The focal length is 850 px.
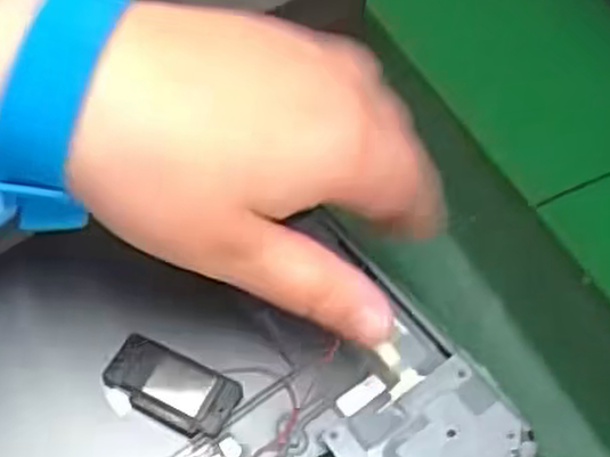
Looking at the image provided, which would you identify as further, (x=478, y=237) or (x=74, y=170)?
(x=478, y=237)

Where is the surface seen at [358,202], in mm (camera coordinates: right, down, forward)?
(15, -7, 232)

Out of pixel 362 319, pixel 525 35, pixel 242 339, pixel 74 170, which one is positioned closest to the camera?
pixel 74 170

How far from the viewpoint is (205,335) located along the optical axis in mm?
264

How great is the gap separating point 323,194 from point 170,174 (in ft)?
0.134

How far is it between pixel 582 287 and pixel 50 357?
206 millimetres

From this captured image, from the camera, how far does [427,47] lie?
1.588 ft

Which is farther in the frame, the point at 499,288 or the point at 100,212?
the point at 499,288

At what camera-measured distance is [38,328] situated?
0.864 ft

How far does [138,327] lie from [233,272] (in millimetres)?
52

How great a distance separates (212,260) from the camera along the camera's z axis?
0.225 meters

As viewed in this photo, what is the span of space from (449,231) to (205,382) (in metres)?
0.136

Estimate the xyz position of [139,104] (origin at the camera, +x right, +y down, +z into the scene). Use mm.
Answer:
(-41, -31, 206)

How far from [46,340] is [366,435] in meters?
0.103

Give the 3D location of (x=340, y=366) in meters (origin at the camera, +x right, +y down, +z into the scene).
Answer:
(0.011, 0.042, 0.260)

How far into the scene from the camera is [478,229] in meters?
0.351

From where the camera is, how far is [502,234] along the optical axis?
35.1 centimetres

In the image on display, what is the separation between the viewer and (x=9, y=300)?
26.8 centimetres

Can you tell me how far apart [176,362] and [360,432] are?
5.9 centimetres

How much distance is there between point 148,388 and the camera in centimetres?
25.0

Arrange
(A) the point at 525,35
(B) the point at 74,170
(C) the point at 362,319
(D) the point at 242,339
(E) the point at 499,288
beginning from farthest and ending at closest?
(A) the point at 525,35 → (E) the point at 499,288 → (D) the point at 242,339 → (C) the point at 362,319 → (B) the point at 74,170

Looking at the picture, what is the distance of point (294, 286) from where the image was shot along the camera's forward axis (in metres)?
0.230

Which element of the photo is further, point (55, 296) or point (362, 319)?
point (55, 296)
